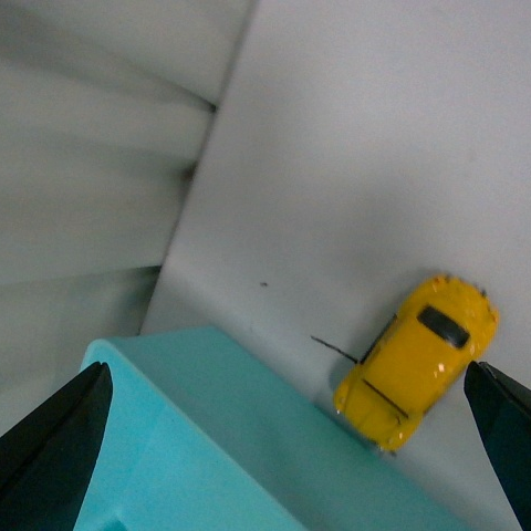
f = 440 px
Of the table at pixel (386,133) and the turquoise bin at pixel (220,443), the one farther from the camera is the table.
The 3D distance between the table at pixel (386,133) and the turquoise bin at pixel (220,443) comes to 195 millimeters.
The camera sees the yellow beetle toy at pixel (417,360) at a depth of 217 millimeters.
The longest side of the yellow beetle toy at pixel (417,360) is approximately 103 millimeters.
